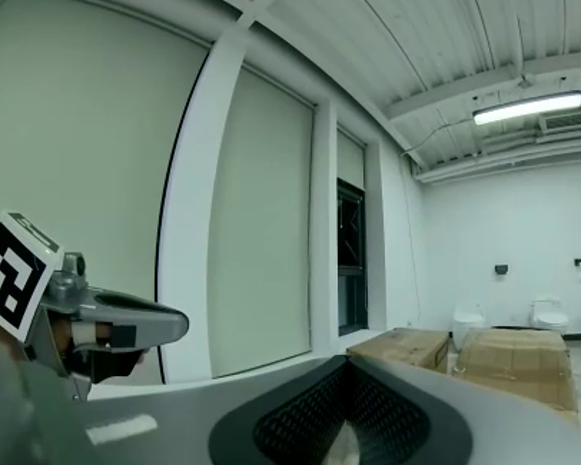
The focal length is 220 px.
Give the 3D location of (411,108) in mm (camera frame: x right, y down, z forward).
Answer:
(1099, -1262, 1747)

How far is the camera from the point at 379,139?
2150 mm

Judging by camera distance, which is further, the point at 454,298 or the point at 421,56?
the point at 454,298

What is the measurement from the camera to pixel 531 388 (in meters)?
0.36

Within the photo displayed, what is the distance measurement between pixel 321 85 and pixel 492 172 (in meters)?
2.44

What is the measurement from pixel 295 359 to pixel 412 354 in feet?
2.49

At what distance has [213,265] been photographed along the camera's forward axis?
1168 millimetres

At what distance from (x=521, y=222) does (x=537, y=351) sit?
7.520 feet

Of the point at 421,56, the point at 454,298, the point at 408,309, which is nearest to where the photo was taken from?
the point at 421,56

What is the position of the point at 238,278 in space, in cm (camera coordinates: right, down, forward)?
(-30.0, 25.3, 123.5)

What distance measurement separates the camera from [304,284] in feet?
4.93

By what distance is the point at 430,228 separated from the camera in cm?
266.5

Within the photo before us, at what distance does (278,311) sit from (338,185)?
1.23m

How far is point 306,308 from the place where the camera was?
4.864ft

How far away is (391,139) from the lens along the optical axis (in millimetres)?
2352

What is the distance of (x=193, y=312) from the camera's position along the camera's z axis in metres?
0.93

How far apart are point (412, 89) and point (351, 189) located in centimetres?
119.7

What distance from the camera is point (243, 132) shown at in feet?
4.53

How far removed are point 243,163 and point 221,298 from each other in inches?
31.31

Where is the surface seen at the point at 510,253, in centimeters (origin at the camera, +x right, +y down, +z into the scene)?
(264.7, 21.7, 176.1)

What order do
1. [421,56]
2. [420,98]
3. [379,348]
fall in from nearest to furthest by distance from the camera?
[379,348], [421,56], [420,98]

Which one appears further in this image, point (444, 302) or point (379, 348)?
point (444, 302)

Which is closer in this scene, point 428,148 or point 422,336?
point 422,336
